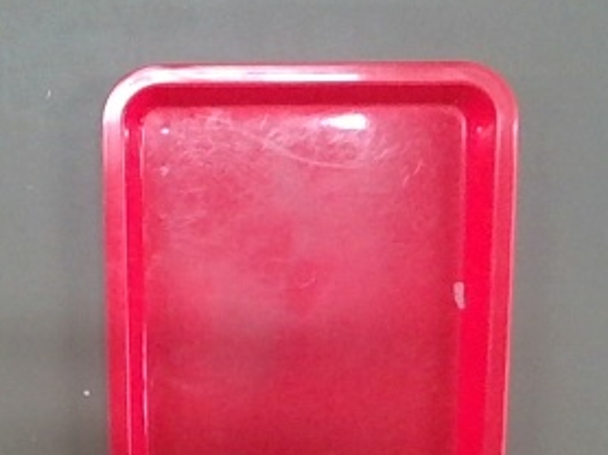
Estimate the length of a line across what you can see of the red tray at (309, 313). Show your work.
True size ~ 26.6 cm
Opposite edges: (106, 312), (510, 312)
Apparent size = 510 - 106 = 404 px
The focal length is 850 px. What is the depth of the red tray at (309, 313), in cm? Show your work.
Distance = focal length * true size / apparent size = 850 * 26.6 / 404 = 56.0 cm
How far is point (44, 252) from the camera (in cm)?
57.7
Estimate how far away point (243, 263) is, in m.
0.58
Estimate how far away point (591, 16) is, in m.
0.56
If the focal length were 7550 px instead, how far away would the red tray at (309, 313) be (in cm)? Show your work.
Distance = focal length * true size / apparent size = 7550 * 26.6 / 404 = 497.1 cm
